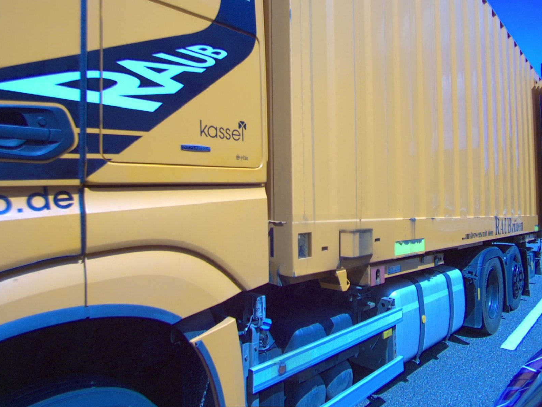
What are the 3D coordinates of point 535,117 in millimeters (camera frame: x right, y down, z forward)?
(4589, -1438, 5942)

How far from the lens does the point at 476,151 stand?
3625mm

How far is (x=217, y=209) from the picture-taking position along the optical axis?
5.89 feet

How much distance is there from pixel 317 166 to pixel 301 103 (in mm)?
487

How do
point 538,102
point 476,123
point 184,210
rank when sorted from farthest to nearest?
point 538,102 → point 476,123 → point 184,210

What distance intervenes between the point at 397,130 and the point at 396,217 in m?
0.62

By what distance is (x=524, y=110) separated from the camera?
531 centimetres

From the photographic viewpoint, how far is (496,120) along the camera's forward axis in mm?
4193

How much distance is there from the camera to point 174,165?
163 cm

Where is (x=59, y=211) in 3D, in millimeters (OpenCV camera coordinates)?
(-748, 26, 1170)

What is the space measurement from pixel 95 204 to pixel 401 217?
6.58ft

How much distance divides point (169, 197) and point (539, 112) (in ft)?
24.1

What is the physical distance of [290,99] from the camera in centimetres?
171

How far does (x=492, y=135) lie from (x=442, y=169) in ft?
5.48

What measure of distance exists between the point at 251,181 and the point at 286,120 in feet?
1.34

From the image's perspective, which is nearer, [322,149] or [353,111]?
[353,111]

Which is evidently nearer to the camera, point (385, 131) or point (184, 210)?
point (184, 210)

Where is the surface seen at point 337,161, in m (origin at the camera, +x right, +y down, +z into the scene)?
(0.44, -0.26, 2.23)

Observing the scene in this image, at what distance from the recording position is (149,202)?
1512mm

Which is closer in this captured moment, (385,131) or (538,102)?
(385,131)

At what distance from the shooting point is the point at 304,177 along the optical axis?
210 cm

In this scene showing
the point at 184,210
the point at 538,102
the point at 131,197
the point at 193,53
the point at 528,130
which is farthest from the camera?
the point at 538,102

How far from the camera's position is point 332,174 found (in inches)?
87.1
